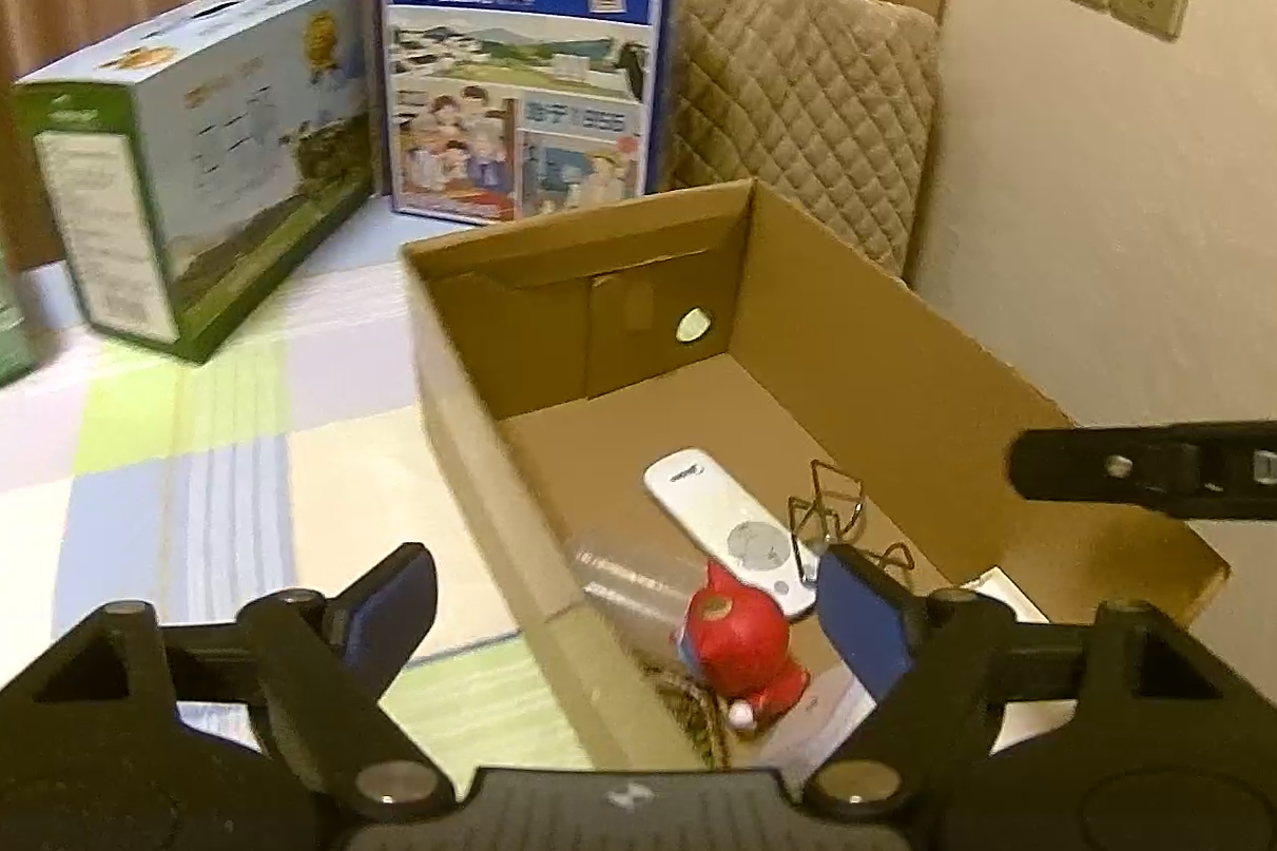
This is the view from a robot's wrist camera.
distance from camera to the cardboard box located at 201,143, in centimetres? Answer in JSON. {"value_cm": 42.8}
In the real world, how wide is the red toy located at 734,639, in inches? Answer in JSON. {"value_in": 1.6}
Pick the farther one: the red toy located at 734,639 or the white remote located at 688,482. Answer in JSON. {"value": "white remote"}
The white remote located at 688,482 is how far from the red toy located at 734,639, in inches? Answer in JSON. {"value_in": 5.3}
